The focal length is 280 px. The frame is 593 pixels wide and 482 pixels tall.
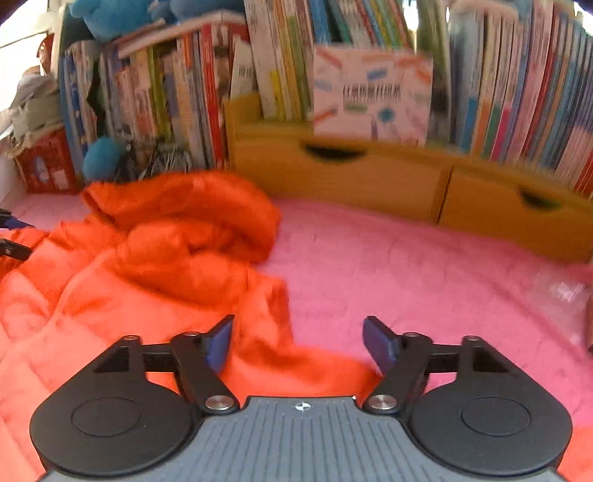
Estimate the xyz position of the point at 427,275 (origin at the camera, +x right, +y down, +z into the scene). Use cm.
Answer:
(11.2, 1.7, 22.9)

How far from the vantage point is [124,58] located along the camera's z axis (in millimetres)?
270

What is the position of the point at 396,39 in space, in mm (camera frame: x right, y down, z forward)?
(106, -245, 227)

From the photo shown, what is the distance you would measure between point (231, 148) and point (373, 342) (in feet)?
0.907

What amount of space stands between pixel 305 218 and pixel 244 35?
25.2cm

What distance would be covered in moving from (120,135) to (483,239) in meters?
0.539

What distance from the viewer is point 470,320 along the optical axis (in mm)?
187

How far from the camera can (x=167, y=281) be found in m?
0.177

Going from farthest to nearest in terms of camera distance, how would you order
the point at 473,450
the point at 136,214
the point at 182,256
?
the point at 136,214 > the point at 182,256 > the point at 473,450

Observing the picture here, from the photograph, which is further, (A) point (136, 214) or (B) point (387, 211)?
(B) point (387, 211)

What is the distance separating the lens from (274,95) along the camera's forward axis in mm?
312

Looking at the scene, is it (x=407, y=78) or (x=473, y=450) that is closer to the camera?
(x=473, y=450)

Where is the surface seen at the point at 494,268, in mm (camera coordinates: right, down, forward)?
(191, 13, 226)

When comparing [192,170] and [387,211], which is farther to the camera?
[192,170]

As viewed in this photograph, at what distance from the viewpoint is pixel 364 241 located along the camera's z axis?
266 millimetres

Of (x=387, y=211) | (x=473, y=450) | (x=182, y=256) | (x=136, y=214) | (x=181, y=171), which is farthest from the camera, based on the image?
(x=181, y=171)

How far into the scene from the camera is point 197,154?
0.362 metres

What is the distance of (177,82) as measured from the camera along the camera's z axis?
0.303 metres

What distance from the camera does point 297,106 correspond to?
0.313 m

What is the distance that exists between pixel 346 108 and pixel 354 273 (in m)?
0.158

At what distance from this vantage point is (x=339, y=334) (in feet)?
0.618

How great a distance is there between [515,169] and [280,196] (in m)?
0.277

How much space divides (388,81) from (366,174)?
0.328ft
